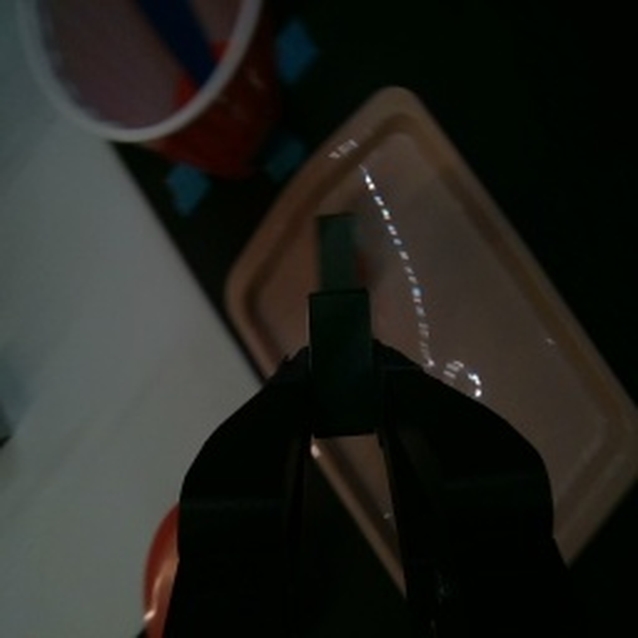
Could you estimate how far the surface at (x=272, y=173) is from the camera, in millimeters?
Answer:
245 mm.
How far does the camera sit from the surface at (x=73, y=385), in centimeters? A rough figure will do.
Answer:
26 cm.
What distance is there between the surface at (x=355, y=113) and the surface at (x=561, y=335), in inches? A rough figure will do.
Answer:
6 in.
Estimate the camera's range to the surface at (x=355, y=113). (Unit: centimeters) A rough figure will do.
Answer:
24 cm.
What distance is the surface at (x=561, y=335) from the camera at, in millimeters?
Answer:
215 mm.
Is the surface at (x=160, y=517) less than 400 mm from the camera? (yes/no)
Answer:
Yes.
